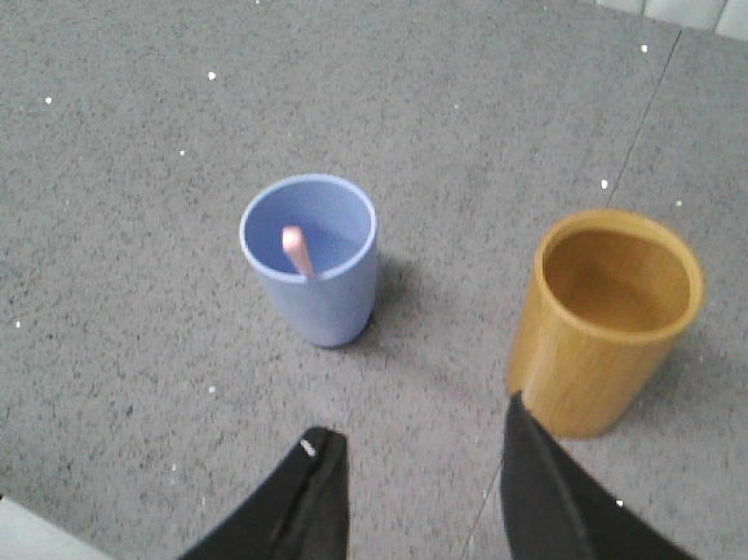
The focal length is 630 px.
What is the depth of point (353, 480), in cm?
39.3
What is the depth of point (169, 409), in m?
0.42
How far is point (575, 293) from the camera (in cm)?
38.7
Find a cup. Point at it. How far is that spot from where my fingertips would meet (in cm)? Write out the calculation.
Where the fingertips would meet: pixel (425, 469), depth ≈ 11.7 cm
Cup: pixel (615, 287), depth ≈ 37.1 cm
Ahead = object depth − fingertip depth = 37.1 − 11.7 = 25.4 cm
Right of the fingertips ≈ 11.7 cm
Down from the fingertips ≈ -3.6 cm
Distance = √(ahead² + right² + down²) = √(25.4² + 11.7² + (-3.6)²) = 28.2 cm
